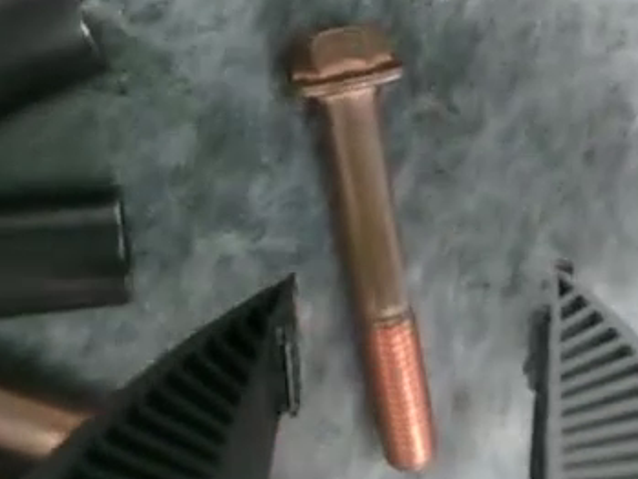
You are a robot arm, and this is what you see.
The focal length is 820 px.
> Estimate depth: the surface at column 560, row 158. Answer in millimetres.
It's 145 mm away.
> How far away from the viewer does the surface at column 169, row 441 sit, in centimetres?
I'd estimate 10.0 cm.
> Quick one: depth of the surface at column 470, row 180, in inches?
5.6 in.
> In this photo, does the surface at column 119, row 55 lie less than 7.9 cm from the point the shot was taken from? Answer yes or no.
no
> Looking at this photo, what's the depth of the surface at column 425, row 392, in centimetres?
14.2 cm or so.
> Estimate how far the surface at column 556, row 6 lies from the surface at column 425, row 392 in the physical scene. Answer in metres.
Just about 0.071 m.
